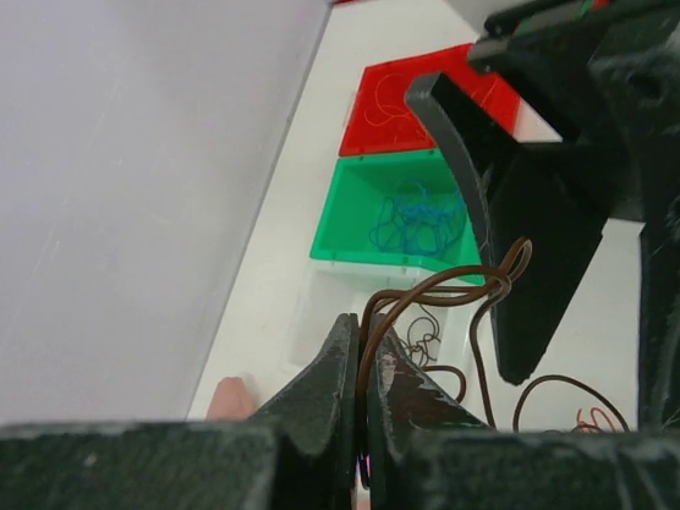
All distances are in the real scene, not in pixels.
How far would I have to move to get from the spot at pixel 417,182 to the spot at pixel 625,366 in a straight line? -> Around 27 cm.
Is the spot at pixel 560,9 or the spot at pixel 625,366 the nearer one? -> The spot at pixel 560,9.
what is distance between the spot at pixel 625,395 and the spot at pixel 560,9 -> Around 36 cm.
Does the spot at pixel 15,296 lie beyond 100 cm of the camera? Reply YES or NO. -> NO.
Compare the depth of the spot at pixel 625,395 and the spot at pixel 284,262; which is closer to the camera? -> The spot at pixel 625,395.
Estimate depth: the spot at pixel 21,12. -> Around 57 cm.
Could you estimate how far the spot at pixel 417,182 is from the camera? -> Around 57 cm.
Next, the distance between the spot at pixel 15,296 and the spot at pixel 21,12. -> Around 30 cm.
